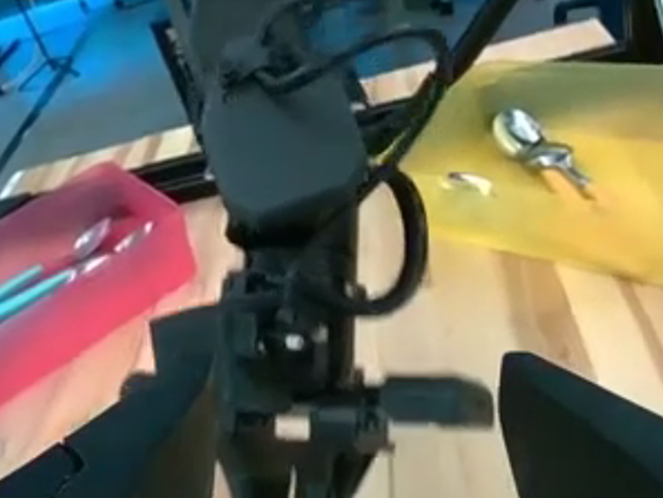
Query: Give me the depth of point [599, 97].
1) 0.40 m
2) 0.64 m
3) 0.25 m
4) 0.15 m
Result: 2
Query: Give me the depth of point [521, 385].
1) 0.10 m
2) 0.05 m
Result: 1
Query: Give me the depth of point [655, 92].
1) 0.33 m
2) 0.61 m
3) 1.11 m
Result: 2
Query: Give me the depth of point [309, 233].
1) 0.31 m
2) 0.55 m
Result: 1
Query: Give me the depth of point [39, 251].
1) 0.33 m
2) 0.74 m
3) 0.49 m
Result: 2
